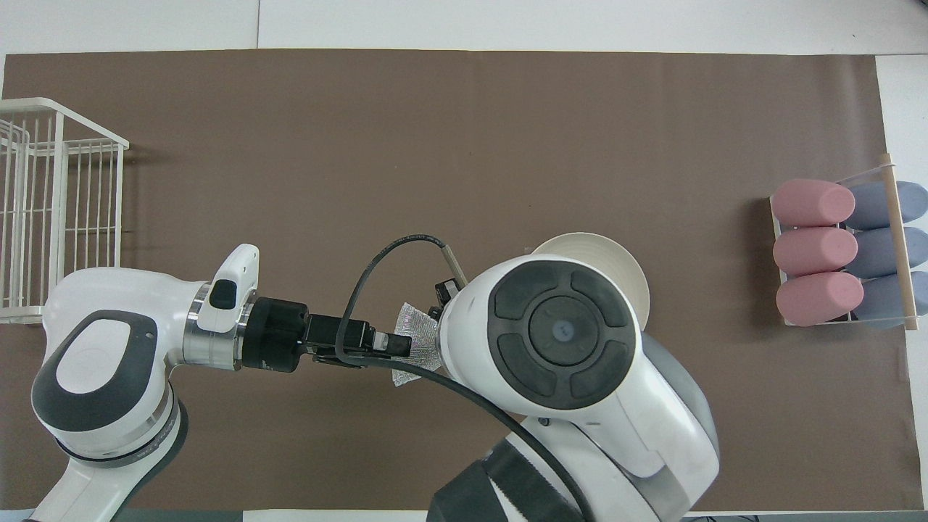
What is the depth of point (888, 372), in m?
0.838
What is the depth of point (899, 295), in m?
0.711
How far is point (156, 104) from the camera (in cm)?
88.8
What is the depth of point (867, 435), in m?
0.822
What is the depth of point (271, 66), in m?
0.889
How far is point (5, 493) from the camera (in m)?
0.804
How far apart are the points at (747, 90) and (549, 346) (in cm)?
88.2
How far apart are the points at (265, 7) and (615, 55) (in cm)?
64.7
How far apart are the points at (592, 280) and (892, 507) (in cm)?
94.5
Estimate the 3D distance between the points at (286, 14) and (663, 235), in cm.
78.8
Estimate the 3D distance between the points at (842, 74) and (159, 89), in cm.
122.5
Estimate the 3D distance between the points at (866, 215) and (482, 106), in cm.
63.3
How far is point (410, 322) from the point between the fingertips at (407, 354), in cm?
3.5
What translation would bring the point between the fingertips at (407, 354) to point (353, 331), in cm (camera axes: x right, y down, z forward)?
-4.9, -3.1, -4.5
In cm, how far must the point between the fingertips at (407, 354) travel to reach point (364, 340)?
8.5
